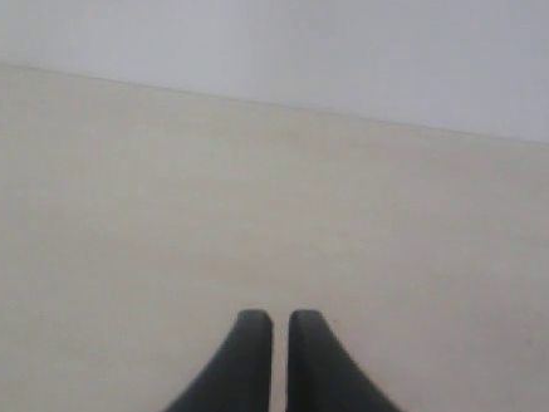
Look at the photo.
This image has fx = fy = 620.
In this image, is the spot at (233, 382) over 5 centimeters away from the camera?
yep
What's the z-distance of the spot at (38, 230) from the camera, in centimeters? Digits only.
49.1
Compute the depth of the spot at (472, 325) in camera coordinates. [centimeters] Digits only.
43.0
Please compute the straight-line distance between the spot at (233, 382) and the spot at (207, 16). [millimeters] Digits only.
638
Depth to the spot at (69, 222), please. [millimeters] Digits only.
502
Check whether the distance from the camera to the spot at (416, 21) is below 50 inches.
yep
